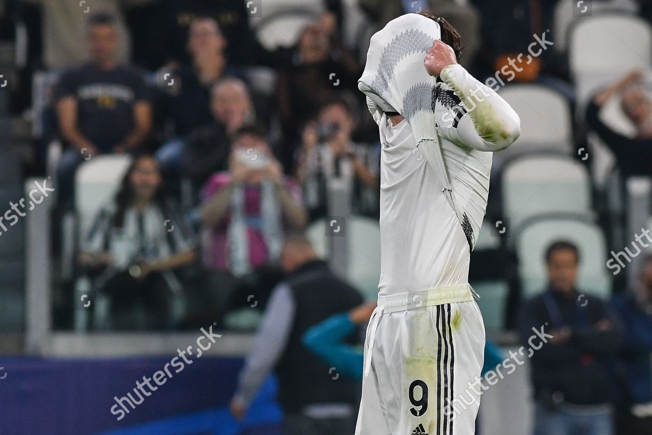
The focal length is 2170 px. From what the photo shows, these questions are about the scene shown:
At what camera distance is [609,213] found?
1445cm

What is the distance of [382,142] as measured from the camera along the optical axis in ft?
19.5

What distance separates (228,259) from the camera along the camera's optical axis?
520 inches

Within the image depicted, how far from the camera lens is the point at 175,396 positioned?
12.4 m

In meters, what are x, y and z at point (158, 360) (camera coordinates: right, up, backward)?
(-0.96, -0.82, -12.37)

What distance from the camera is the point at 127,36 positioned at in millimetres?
16323

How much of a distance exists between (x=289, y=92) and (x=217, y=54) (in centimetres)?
59

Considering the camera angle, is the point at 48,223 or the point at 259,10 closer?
the point at 48,223

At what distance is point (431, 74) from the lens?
211 inches

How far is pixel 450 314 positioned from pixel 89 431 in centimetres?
670

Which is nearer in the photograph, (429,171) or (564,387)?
(429,171)

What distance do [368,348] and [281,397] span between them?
677cm

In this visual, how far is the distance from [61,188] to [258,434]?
81.6 inches

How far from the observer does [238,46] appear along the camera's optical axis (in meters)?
16.2

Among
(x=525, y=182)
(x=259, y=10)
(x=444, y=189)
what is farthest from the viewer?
(x=259, y=10)

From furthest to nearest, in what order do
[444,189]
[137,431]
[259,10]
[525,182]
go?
[259,10], [525,182], [137,431], [444,189]

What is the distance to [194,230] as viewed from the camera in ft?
43.6

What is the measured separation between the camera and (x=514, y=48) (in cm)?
1673

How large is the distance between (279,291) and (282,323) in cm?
21

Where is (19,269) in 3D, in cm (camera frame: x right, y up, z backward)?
(-188, -32, -1330)

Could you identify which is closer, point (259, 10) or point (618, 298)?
point (618, 298)

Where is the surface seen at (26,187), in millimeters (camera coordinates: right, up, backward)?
(-1903, 192, -13757)

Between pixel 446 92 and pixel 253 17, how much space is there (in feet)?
38.6
